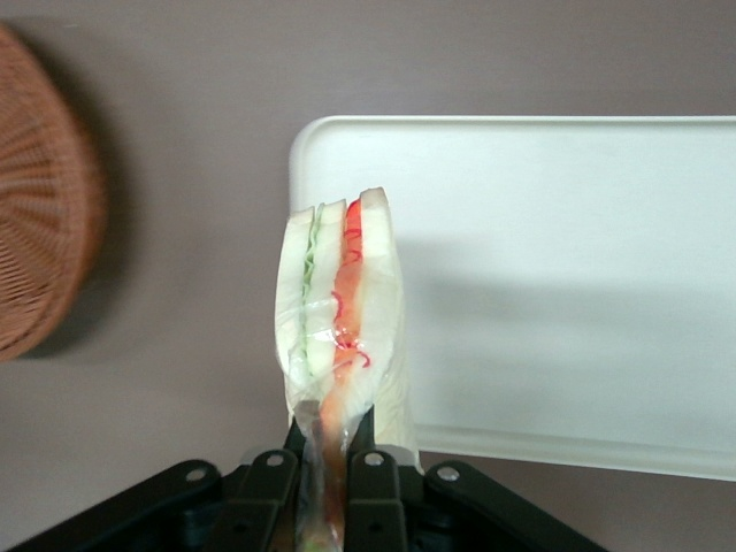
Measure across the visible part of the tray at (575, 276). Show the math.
Physical span ≈ 27.0 cm
Edges: (512, 116), (512, 459)
Span in pixels = 459 − 116 = 343 px
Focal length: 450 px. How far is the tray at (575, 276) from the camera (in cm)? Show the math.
Depth = focal length × physical span / span in pixels = 450 × 27.0 / 343 = 35.4 cm
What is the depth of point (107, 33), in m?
0.348
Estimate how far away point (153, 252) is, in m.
0.381
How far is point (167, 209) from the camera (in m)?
0.371
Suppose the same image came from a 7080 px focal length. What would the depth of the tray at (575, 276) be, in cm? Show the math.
Depth = focal length × physical span / span in pixels = 7080 × 27.0 / 343 = 557.3 cm
